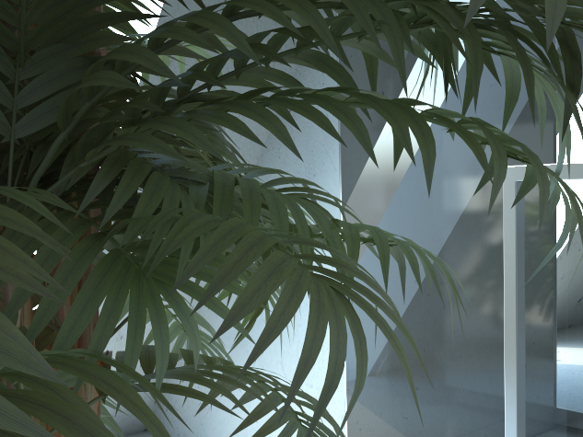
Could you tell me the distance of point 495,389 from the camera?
5.68 feet

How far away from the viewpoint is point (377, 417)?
2008 millimetres

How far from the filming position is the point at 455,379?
5.95 ft

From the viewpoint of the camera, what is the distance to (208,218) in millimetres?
455

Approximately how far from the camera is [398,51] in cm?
47

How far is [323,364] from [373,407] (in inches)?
7.9

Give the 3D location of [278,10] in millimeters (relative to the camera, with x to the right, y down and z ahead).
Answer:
(-7, -117, 469)

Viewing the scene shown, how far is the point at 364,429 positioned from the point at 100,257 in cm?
156

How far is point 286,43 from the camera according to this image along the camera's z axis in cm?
212

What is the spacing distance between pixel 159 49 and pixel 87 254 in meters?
0.14

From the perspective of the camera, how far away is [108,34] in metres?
0.60

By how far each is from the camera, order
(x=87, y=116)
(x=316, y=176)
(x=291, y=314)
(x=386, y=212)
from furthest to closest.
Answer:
(x=316, y=176)
(x=386, y=212)
(x=87, y=116)
(x=291, y=314)

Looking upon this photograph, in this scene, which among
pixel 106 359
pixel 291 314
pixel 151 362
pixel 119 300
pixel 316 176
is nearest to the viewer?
pixel 291 314

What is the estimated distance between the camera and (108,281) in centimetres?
51

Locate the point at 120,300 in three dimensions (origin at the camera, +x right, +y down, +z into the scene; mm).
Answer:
(-103, 50, 499)

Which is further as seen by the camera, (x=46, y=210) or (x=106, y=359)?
(x=106, y=359)

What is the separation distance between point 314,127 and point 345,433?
0.80m

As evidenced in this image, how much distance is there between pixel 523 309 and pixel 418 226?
0.40 metres

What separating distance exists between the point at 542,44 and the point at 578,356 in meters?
1.19

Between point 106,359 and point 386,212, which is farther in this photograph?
point 386,212

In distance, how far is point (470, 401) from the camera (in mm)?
1784

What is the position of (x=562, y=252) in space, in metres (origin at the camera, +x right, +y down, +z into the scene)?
(0.54, 0.07, 1.60)

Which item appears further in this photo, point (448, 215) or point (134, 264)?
point (448, 215)
